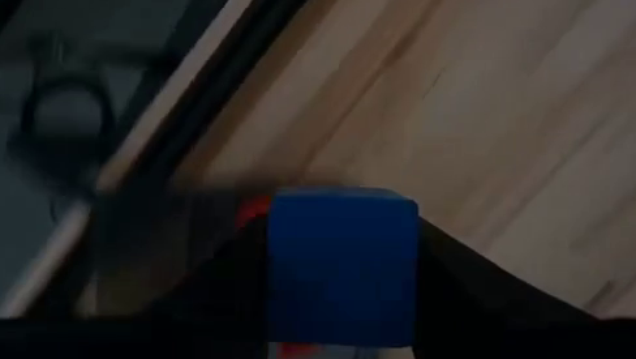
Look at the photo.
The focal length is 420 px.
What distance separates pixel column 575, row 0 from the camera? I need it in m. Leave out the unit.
0.237
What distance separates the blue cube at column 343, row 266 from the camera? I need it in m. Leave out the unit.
0.086
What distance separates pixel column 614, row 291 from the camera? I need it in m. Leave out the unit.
0.243
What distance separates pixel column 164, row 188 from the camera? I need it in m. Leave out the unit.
0.275
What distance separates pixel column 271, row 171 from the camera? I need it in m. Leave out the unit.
0.268
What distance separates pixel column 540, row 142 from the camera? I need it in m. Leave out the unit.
0.244
